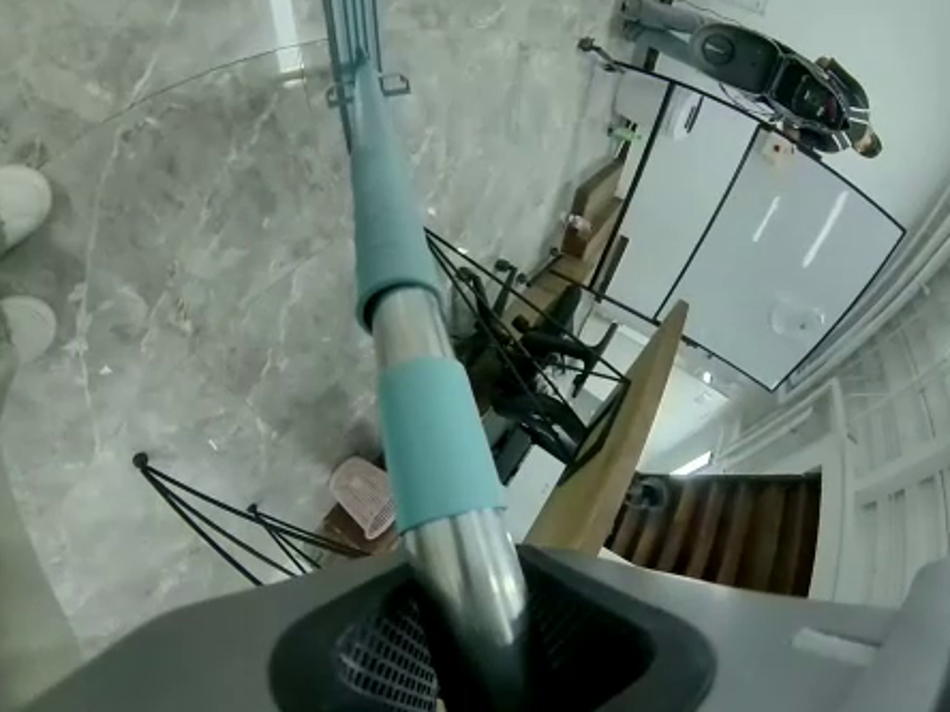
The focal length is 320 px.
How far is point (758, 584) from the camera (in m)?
1.76
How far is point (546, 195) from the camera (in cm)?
153.2
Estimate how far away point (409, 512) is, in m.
0.10
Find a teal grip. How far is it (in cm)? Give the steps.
Location: (443, 473)
Edges: (414, 359), (452, 515)
Size in pixels = √((452 − 414)² + (515 − 359)²) = 161 px
Actual size ≈ 5.3 cm
Depth = focal length × actual size / size in pixels = 320 × 5.3 / 161 = 10.5 cm
